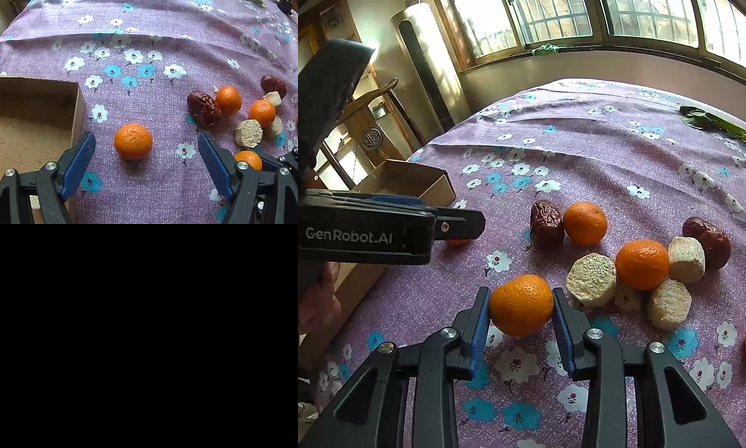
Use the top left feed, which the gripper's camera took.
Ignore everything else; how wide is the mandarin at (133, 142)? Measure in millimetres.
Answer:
35 mm
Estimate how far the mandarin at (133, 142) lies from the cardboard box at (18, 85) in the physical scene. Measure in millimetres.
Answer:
147 mm
